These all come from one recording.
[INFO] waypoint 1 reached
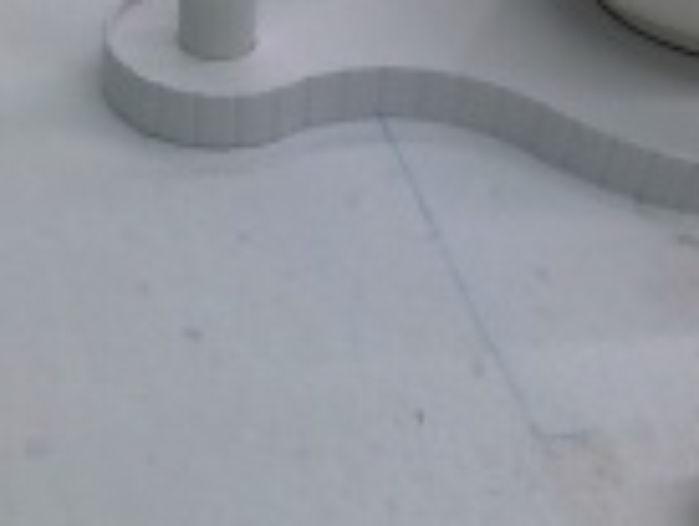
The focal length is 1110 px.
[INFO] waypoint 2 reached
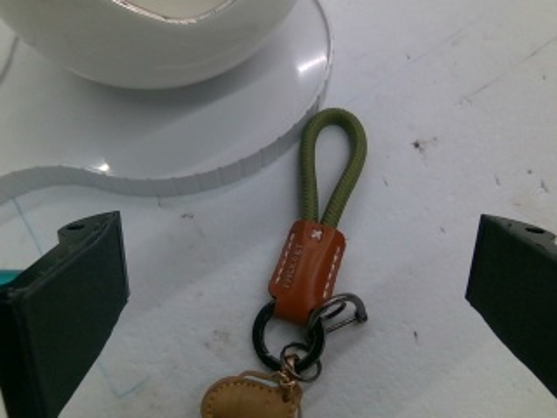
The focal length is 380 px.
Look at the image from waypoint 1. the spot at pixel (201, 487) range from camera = 20.5 cm
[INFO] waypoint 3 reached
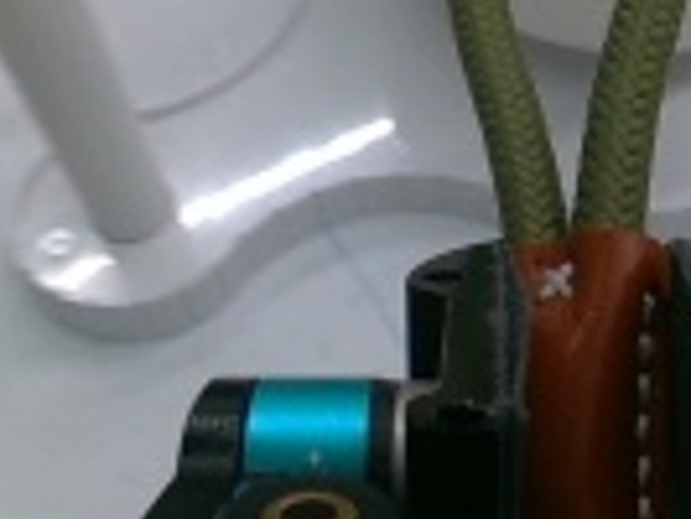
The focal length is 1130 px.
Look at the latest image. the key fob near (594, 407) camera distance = 9.3 cm
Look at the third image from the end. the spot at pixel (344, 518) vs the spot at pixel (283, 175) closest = the spot at pixel (344, 518)
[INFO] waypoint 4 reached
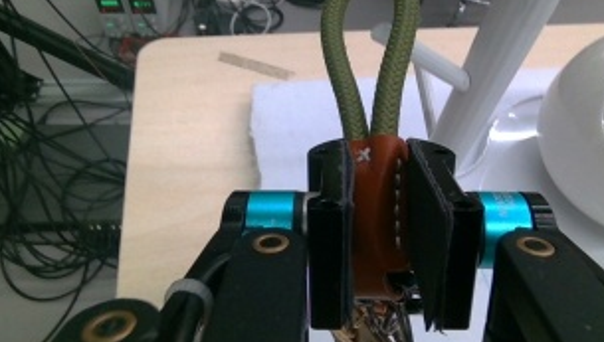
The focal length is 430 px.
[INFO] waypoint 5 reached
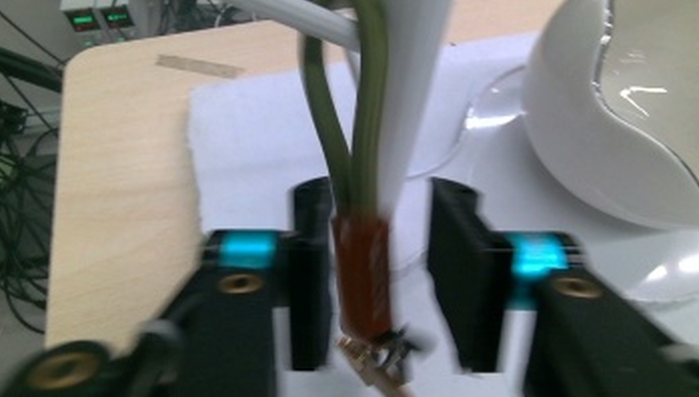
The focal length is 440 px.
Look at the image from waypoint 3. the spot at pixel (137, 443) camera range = 26.5 cm
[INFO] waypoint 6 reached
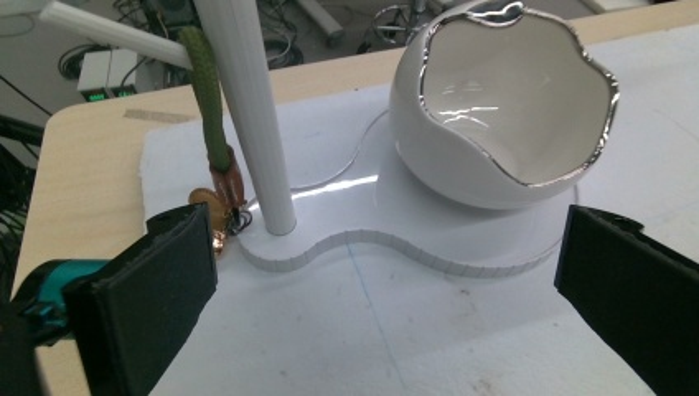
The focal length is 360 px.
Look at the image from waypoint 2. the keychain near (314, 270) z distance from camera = 14.6 cm
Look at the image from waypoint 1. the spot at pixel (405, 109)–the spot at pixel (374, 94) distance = 0.9 cm
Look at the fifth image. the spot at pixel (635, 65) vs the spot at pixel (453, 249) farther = the spot at pixel (635, 65)
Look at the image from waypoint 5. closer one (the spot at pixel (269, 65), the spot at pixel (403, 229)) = the spot at pixel (403, 229)
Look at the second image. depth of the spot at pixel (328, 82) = 19.7 cm
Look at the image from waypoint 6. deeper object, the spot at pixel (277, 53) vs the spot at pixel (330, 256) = the spot at pixel (277, 53)
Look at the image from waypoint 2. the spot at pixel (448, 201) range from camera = 17.5 cm
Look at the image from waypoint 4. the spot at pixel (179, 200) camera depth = 30.4 cm
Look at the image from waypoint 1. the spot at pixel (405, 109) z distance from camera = 29.1 cm
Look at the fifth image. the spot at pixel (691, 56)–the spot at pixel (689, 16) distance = 2.5 cm
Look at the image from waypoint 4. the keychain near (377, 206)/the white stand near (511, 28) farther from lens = the white stand
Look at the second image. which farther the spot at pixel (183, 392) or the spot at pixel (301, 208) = the spot at pixel (301, 208)
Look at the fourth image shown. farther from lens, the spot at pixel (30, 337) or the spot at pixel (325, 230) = the spot at pixel (30, 337)
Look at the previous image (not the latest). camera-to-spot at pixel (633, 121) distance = 25.5 cm
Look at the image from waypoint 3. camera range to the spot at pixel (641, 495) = 9.4 cm
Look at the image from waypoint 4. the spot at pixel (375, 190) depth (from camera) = 9.6 cm
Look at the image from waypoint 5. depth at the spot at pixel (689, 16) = 22.7 cm
